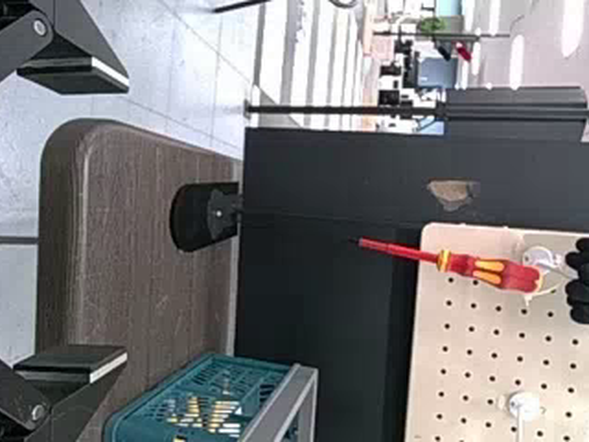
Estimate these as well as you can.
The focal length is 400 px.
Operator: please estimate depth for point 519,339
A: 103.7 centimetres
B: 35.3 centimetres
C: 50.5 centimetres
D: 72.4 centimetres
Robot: C
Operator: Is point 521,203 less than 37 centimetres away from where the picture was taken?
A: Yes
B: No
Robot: B
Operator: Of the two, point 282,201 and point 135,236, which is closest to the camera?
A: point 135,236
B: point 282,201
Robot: A
